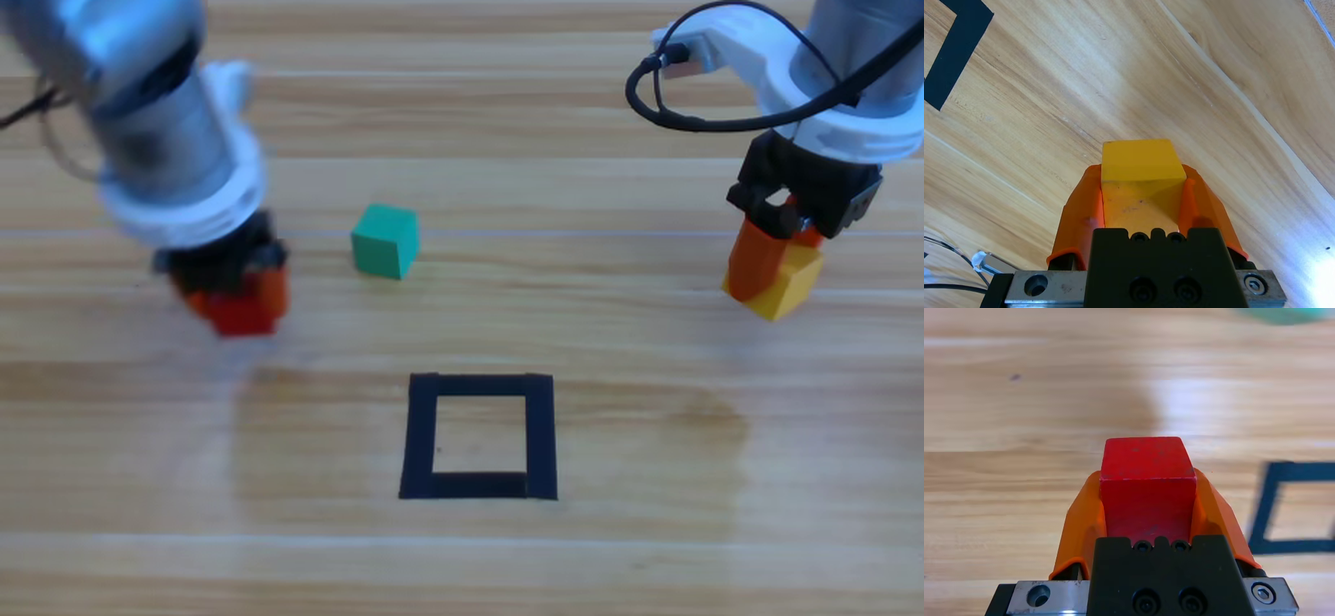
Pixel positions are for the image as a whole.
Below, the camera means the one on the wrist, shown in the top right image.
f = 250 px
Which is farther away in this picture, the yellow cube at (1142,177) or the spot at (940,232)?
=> spot at (940,232)
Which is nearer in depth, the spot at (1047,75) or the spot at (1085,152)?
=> spot at (1047,75)
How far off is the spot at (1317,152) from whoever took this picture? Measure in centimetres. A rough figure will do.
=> 22
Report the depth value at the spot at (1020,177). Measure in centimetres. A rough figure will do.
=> 25
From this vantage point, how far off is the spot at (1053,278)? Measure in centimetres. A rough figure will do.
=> 8
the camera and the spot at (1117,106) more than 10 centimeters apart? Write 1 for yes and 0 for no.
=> 1
